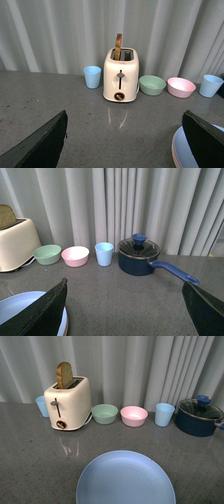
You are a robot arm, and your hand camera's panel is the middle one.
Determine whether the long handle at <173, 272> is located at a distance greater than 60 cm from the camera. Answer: No.
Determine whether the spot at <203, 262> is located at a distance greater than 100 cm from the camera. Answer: No.
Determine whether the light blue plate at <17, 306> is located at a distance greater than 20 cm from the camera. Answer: Yes.
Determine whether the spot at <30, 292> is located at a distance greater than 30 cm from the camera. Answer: Yes.
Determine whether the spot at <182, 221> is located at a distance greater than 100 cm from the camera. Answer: No.
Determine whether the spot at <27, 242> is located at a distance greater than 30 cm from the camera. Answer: Yes.
